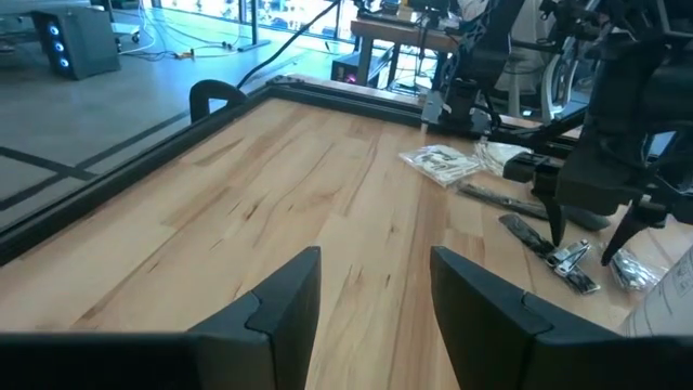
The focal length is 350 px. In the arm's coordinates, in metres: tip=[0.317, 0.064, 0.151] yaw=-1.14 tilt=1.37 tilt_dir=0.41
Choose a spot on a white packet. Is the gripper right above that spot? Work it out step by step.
White packet: at (436, 160)
Going straight down, the gripper lands: below the picture
Gap right in the picture ≈ 0.130 m
Gap up in the picture ≈ 0.383 m
Picture right, in the arm's axes = (cos(yaw), sin(yaw)) = (cos(-1.14), sin(-1.14)) = (0.418, -0.909)
Picture up, in the arm's axes = (-sin(yaw), cos(yaw)) = (0.909, 0.418)
Move = gap right · picture right + gap up · picture up = 0.130 · (0.418, -0.909) + 0.383 · (0.909, 0.418) = (0.402, 0.042) m
New position = tip + move = (0.317, 0.064) + (0.402, 0.042) = (0.719, 0.106) m
Distance to move = √(0.402² + 0.042²) = 0.404 m
Lined up (within 0.02 m)? 0.404 ≥ 0.02, so no
